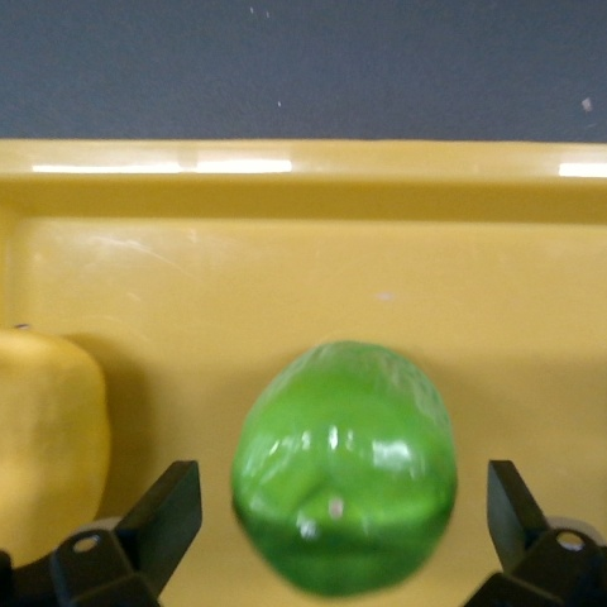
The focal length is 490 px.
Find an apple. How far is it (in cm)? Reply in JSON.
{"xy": [344, 488], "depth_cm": 12.6}
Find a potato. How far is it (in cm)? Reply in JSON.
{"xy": [23, 441], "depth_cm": 15.2}
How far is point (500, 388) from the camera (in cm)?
19.7
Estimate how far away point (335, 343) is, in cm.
19.3
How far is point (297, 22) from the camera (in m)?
0.195
